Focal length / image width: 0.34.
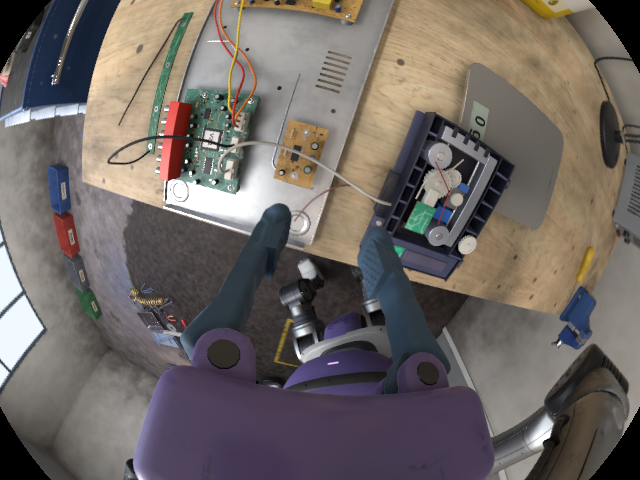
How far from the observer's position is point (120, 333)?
195.9 centimetres

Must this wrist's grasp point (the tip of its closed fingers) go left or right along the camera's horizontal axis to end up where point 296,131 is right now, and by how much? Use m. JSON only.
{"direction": "left", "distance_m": 0.027}

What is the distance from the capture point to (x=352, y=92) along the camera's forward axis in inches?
7.13

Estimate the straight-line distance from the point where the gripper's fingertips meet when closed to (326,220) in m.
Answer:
0.11

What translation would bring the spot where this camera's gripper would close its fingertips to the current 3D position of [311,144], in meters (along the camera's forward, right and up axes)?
(0.052, -0.012, 0.086)

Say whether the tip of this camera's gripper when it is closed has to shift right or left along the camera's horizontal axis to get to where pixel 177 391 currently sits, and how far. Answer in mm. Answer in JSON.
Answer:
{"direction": "left", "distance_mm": 32}

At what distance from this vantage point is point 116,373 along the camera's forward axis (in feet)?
6.71

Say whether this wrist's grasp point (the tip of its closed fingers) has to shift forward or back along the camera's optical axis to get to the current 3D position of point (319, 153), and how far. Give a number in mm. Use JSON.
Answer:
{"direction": "forward", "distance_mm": 65}

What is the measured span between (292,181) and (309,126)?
0.06 m

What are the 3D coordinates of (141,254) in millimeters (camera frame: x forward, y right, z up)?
(1348, -1451, -118)

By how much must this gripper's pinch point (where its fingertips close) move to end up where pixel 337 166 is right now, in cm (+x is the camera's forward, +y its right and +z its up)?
(8.3, 1.4, 7.5)

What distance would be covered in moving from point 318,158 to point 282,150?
0.04 meters

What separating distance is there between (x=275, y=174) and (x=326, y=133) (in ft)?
0.21

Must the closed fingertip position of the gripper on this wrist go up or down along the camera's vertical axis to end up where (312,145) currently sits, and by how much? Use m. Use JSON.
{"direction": "up", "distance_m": 0.085}

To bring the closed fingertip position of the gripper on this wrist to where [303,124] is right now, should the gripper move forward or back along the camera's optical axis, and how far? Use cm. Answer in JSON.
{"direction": "forward", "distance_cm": 5.3}

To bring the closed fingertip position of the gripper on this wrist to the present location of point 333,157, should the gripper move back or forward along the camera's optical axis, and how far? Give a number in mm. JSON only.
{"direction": "forward", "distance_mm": 76}

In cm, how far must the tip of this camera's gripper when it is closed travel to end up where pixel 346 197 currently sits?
11.0

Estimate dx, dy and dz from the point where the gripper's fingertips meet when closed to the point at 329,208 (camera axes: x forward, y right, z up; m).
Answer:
(0.103, 0.006, 0.033)

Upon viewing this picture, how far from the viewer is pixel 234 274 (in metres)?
0.08

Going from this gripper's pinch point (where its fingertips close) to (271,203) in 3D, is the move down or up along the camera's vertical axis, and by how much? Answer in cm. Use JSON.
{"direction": "up", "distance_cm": 3.8}
